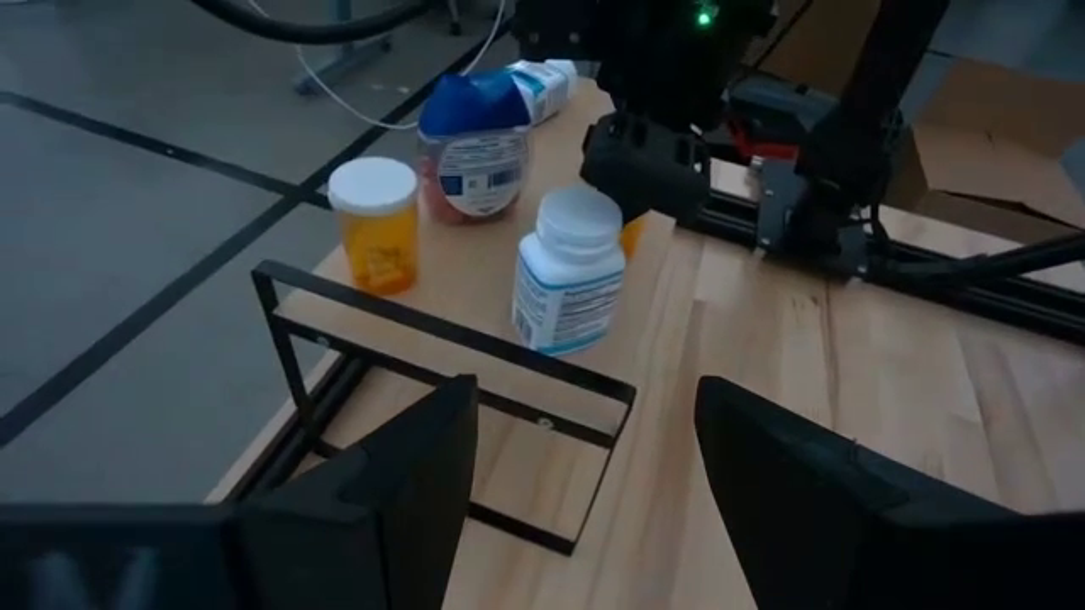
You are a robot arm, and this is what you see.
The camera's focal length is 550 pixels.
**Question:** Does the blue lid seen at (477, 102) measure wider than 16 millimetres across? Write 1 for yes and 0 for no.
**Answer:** 1

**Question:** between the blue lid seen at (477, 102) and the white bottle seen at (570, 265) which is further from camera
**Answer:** The blue lid is deeper.

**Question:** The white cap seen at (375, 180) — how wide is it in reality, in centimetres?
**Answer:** The white cap seen at (375, 180): about 4.4 centimetres.

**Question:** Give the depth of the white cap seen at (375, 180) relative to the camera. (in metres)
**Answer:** Close to 0.284 metres.

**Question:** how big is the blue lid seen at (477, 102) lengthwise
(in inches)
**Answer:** Best guess, 2.3 inches.

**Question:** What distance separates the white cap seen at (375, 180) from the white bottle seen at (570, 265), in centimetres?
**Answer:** That's roughly 11.3 centimetres.

